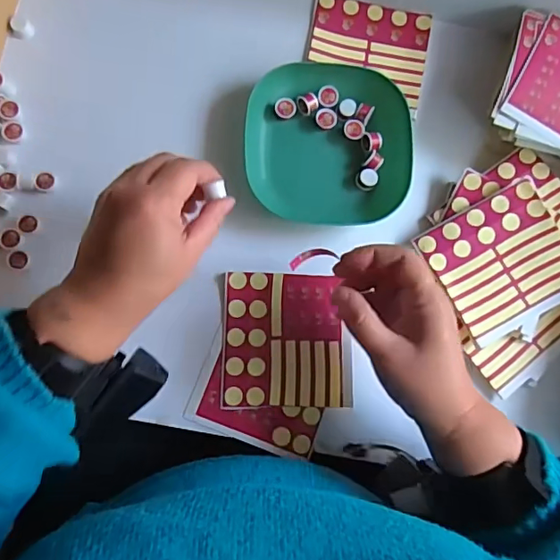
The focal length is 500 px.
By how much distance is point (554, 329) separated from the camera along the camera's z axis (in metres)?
0.42

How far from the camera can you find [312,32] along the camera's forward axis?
0.43 metres

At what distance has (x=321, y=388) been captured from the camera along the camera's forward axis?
400 mm

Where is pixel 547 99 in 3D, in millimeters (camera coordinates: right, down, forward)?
(215, -147, 396)

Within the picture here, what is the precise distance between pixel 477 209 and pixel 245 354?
225 mm

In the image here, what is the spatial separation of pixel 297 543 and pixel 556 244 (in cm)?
31.1

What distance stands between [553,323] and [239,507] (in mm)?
299

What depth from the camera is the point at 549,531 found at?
292 mm

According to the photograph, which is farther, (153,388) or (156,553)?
(153,388)

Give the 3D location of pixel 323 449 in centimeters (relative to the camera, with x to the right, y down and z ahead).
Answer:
(3.4, 13.1, 40.0)

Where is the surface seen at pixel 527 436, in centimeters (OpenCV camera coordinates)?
(15.8, 9.9, 32.7)

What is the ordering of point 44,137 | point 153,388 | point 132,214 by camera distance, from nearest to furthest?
point 132,214, point 153,388, point 44,137

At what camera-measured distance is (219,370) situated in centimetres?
39.9

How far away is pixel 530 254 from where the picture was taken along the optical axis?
16.08 inches

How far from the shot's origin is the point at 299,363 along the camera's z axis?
40.4 centimetres

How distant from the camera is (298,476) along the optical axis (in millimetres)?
359

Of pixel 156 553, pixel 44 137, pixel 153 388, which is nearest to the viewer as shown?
pixel 156 553

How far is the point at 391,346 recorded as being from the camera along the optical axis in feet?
1.02

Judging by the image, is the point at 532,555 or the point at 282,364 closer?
the point at 532,555

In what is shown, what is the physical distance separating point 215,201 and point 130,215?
0.07 m

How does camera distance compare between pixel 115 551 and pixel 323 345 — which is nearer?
pixel 115 551

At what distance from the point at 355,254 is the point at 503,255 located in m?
0.15

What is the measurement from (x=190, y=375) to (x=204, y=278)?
0.08 m
